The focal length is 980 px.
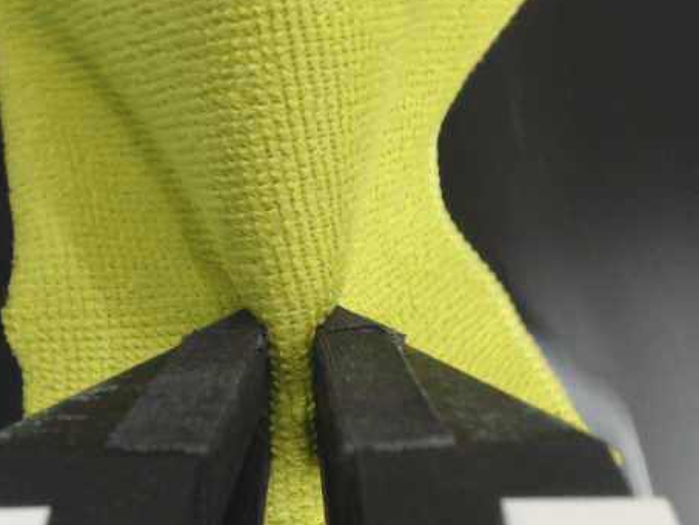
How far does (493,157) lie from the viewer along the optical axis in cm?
28.4

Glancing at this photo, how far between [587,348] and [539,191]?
0.165ft

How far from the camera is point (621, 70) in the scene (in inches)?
10.85

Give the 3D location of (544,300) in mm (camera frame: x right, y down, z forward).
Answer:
(57, 11, 292)

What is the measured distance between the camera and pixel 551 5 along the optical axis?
0.899 feet

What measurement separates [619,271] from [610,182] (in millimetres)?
27

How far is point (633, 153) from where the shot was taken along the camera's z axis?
0.921 feet

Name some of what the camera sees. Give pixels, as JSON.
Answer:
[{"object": "yellow towel", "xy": [268, 147]}]

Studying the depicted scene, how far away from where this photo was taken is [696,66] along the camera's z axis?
274mm

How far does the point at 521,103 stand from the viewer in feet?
0.920

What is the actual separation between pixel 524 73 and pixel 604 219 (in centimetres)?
4.8

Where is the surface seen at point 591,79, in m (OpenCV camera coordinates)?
(0.068, -0.051, 0.277)

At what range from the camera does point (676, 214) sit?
0.285 metres

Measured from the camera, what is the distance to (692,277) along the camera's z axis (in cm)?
29.0

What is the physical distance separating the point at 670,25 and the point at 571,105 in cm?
3.3
